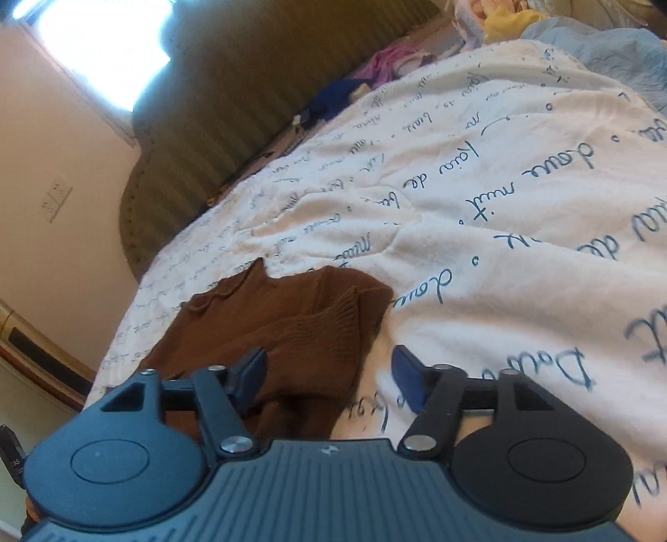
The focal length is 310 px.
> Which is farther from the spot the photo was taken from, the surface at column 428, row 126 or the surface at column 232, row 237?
the surface at column 232, row 237
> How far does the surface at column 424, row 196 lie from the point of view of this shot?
222 mm
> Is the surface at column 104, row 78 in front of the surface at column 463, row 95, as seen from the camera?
no
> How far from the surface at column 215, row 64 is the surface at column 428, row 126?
1087 mm
